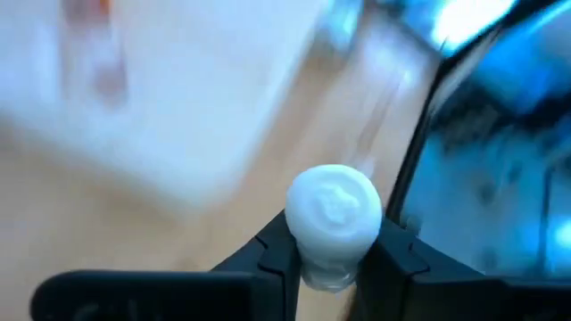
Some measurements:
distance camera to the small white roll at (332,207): 73 millimetres
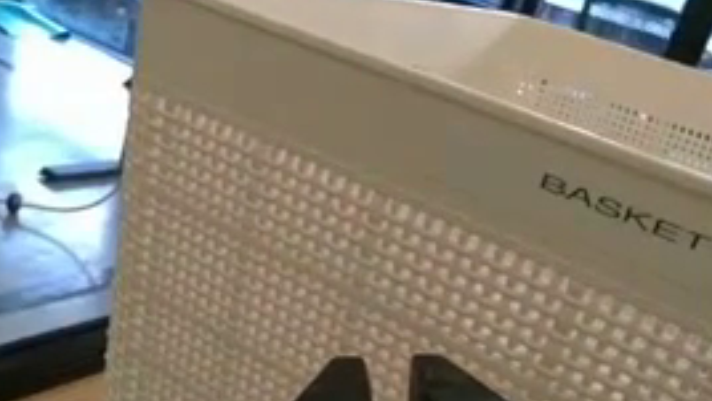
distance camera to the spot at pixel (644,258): 149 millimetres
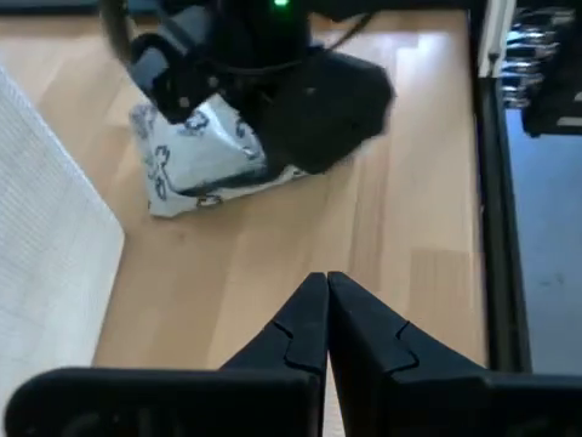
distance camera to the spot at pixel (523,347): 271 millimetres
